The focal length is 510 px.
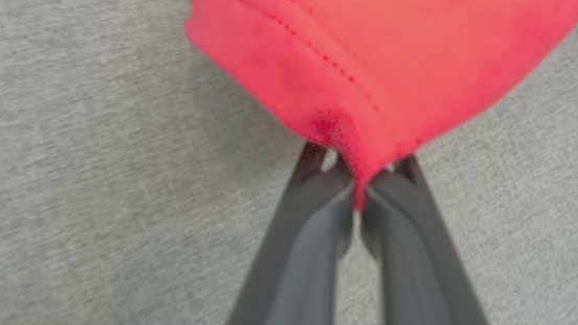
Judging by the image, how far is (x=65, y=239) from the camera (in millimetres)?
154

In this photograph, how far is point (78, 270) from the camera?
0.506 ft

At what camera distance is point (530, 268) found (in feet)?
0.704

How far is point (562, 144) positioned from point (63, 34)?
0.694ft

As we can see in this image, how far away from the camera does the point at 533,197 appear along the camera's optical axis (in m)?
0.217

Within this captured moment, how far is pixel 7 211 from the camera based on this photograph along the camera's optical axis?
0.149m

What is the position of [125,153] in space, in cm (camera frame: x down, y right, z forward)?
(-0.3, -4.9, 16.1)

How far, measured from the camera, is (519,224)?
0.699ft

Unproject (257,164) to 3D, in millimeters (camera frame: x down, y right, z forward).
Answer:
(0, -10, 175)

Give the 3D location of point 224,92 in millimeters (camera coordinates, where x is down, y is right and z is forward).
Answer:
(-24, -22, 173)

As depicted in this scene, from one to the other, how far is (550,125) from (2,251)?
0.709 feet

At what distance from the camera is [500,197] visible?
8.29 inches

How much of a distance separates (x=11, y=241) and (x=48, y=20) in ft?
0.214

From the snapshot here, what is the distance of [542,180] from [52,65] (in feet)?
0.650

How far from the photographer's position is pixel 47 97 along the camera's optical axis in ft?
0.510

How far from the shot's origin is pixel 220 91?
0.173 metres

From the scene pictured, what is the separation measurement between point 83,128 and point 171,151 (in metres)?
0.026

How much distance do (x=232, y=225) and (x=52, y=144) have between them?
59 millimetres
